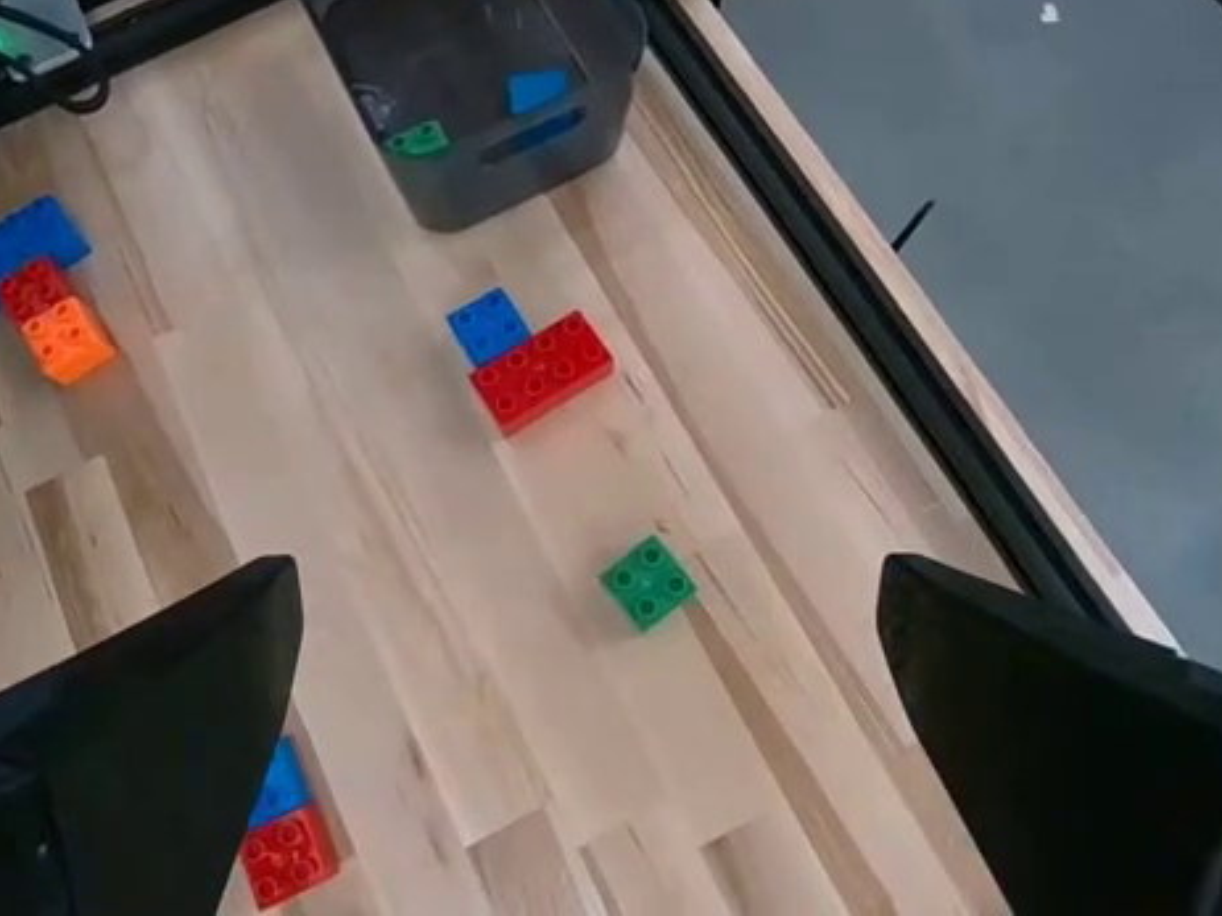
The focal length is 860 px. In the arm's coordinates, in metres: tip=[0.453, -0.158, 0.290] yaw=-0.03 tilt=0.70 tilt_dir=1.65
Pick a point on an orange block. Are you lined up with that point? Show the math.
Orange block: at (64, 333)
Going straight down, the gripper lands at: (602, 698)
Offset right in the picture ≈ -0.269 m
Offset up in the picture ≈ 0.177 m
Picture right, in the arm's axes = (cos(yaw), sin(yaw)) = (cos(-0.03), sin(-0.03)) = (1.000, -0.030)
Picture up, in the arm's axes = (-sin(yaw), cos(yaw)) = (0.030, 1.000)
Move = offset right × picture right + offset up × picture up = -0.269 × (1.000, -0.030) + 0.177 × (0.030, 1.000) = (-0.264, 0.185) m
New position = tip + move = (0.453, -0.158) + (-0.264, 0.185) = (0.189, 0.027) m
Distance to move = √((-0.264)² + 0.185²) = 0.322 m
Lined up (within 0.02 m)? 0.322 ≥ 0.02, so no
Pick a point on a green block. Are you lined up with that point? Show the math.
Green block: at (645, 582)
Going straight down, the gripper lands at: (602, 698)
Offset right in the picture ≈ 0.021 m
Offset up in the picture ≈ 0.049 m
Picture right, in the arm's axes = (cos(yaw), sin(yaw)) = (cos(-0.03), sin(-0.03)) = (1.000, -0.030)
Picture up, in the arm's axes = (-sin(yaw), cos(yaw)) = (0.030, 1.000)
Move = offset right × picture right + offset up × picture up = 0.021 × (1.000, -0.030) + 0.049 × (0.030, 1.000) = (0.022, 0.048) m
New position = tip + move = (0.453, -0.158) + (0.022, 0.048) = (0.475, -0.110) m
Distance to move = √(0.022² + 0.048²) = 0.053 m
Lined up (within 0.02 m)? 0.053 ≥ 0.02, so no
